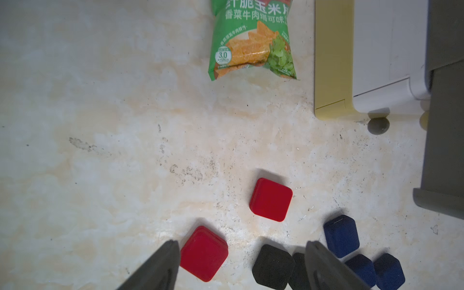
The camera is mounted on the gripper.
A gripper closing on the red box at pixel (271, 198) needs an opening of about 0.061 meters.
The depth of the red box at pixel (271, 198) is 0.249 meters.
